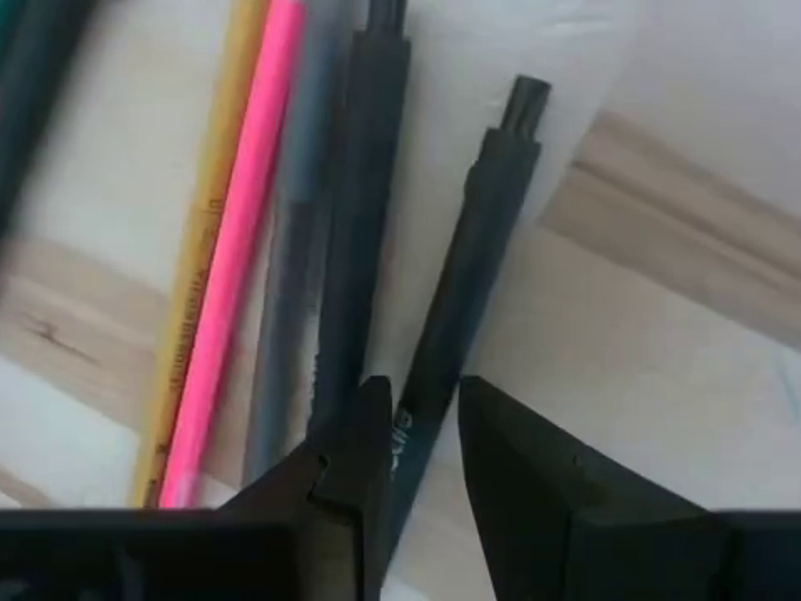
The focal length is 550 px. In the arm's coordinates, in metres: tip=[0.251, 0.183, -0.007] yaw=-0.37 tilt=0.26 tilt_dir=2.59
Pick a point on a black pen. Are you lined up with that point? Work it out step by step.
Black pen: at (466, 318)
Going straight down, the gripper lands at: (429, 393)
Offset right in the image ≈ 0.006 m
Offset up in the image ≈ 0.017 m
Image right, in the arm's axes = (cos(yaw), sin(yaw)) = (cos(-0.37), sin(-0.37)) = (0.932, -0.362)
Image up, in the arm's axes = (-sin(yaw), cos(yaw)) = (0.362, 0.932)
Move = offset right · image right + offset up · image up = 0.006 · (0.932, -0.362) + 0.017 · (0.362, 0.932) = (0.012, 0.014) m
New position = tip + move = (0.251, 0.183) + (0.012, 0.014) = (0.263, 0.197) m
Distance to move = √(0.012² + 0.014²) = 0.018 m
Lined up (within 0.02 m)? 0.018 < 0.02, so yes
